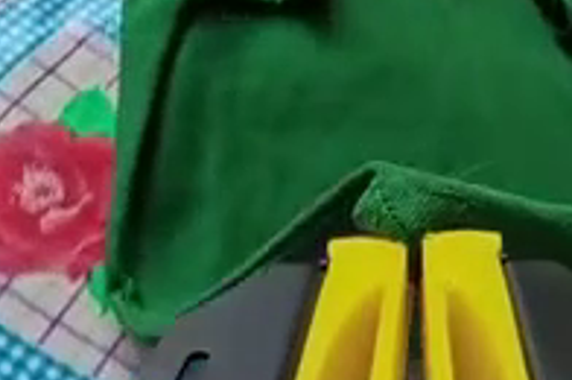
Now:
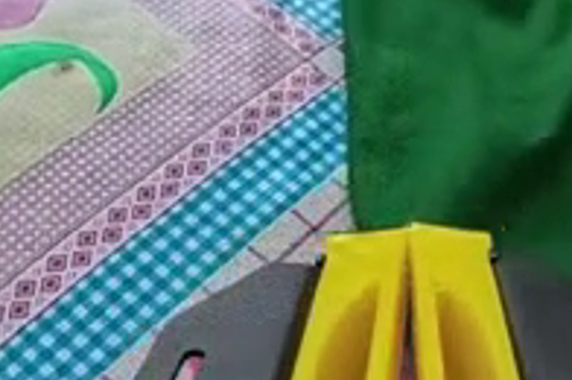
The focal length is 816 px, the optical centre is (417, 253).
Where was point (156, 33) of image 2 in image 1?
out of view
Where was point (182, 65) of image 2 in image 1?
out of view
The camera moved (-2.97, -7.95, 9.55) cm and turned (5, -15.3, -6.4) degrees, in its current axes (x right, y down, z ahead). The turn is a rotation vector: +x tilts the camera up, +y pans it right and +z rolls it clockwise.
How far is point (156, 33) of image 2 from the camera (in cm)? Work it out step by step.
In image 1: out of view, so can't triangulate
Depth by eye ≈ 51.2 cm
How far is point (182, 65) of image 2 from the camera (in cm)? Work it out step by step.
In image 1: out of view, so can't triangulate
Depth by eye ≈ 50.5 cm
